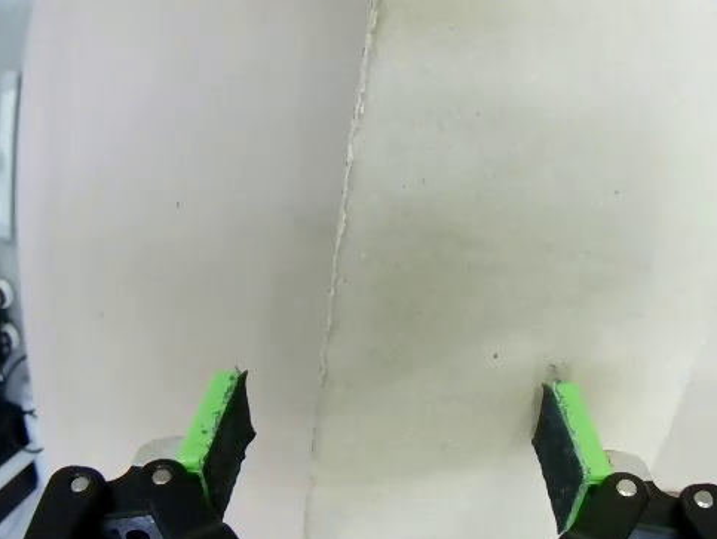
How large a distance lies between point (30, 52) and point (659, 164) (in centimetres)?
34.2

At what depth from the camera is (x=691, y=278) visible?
127 millimetres

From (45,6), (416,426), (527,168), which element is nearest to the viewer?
(527,168)

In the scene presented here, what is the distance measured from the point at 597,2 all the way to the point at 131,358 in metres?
0.316

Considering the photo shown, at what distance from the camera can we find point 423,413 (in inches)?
5.42

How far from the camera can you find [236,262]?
0.940 feet

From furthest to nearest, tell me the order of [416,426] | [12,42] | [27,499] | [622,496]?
1. [27,499]
2. [12,42]
3. [416,426]
4. [622,496]

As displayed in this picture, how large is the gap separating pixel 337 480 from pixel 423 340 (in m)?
0.050

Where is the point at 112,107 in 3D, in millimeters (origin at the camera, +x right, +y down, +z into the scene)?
(-141, -91, 276)

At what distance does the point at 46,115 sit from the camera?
28.5 centimetres

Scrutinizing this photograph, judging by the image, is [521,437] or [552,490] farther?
[521,437]

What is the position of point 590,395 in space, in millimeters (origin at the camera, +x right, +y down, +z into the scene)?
(64, 35, 136)

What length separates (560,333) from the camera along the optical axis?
0.131 metres

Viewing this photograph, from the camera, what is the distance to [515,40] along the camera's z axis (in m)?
0.110

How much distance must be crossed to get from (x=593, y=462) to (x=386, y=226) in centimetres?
7.0

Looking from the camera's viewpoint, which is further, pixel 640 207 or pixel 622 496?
pixel 640 207

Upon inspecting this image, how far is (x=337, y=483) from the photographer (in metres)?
0.145

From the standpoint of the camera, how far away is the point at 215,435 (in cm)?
11.3

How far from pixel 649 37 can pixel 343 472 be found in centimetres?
14.0

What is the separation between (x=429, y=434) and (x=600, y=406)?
1.93 inches

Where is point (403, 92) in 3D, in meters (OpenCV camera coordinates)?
(0.010, -0.039, 0.114)

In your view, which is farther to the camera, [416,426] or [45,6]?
[45,6]

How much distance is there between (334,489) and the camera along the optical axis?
0.479 ft
